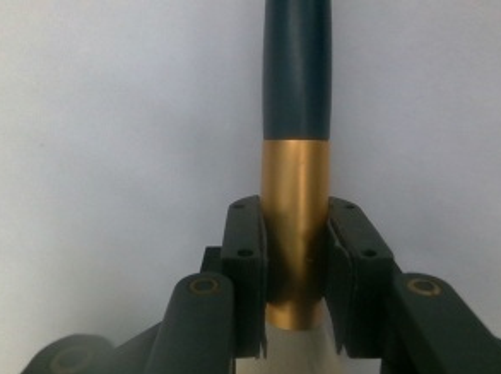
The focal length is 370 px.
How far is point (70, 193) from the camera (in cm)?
12.1
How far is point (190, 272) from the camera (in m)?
0.122
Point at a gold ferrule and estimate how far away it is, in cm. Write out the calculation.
Location: (294, 178)
Edge pixels: (289, 328), (296, 141)
Size in the image = sqrt((296 - 289)^2 + (328 - 141)^2) = 187 px
Physical size ≈ 4.2 cm
Distance = focal length * physical size / size in the image = 370 * 4.2 / 187 = 8.3 cm
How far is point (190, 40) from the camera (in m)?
0.111
